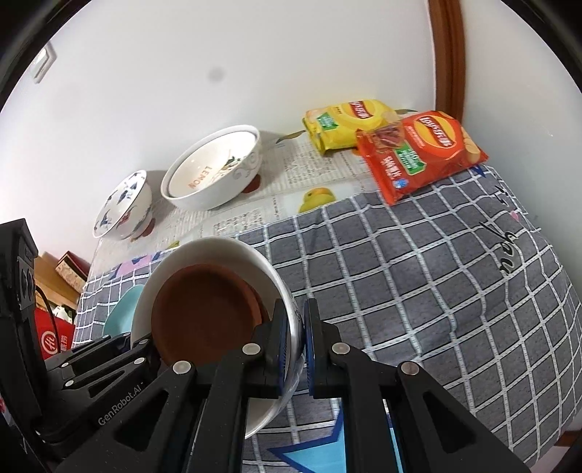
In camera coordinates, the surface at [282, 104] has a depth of 15.0 inches.
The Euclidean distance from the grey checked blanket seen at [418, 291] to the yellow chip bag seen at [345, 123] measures 10.9 inches.
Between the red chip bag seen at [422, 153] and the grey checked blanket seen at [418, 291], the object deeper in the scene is the red chip bag.
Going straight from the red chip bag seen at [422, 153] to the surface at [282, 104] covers 11.4 inches.
